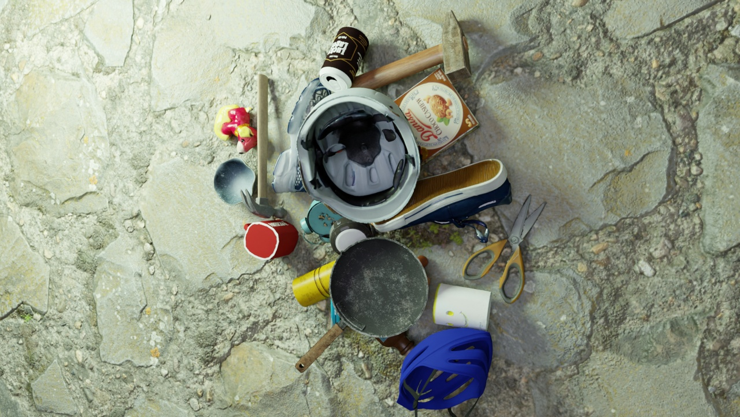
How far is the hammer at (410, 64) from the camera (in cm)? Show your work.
Opposite edges: (352, 87), (454, 14)
Real size across the line of sight ≈ 26.0 cm
Size in the image = √((454 - 352)² + (87 - 14)²) = 125 px
Focal length ≈ 530 px
Depth = focal length × real size / size in the image = 530 × 26.0 / 125 = 110.2 cm
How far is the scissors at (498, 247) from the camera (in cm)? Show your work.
Opposite edges: (529, 194), (481, 278)
Real size across the line of sight ≈ 19.3 cm
Size in the image = √((529 - 481)² + (278 - 194)²) = 97 px
Depth = focal length × real size / size in the image = 530 × 19.3 / 97 = 105.5 cm
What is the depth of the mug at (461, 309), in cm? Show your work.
Opposite edges: (433, 303), (490, 312)
Real size across the line of sight ≈ 11.6 cm
Size in the image = √((490 - 433)² + (312 - 303)²) = 58 px
Depth = focal length × real size / size in the image = 530 × 11.6 / 58 = 106.0 cm
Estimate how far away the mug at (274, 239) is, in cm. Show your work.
Opposite edges: (244, 239), (298, 239)
Real size across the line of sight ≈ 12.3 cm
Size in the image = 298 - 244 = 54 px
Depth = focal length × real size / size in the image = 530 × 12.3 / 54 = 120.7 cm
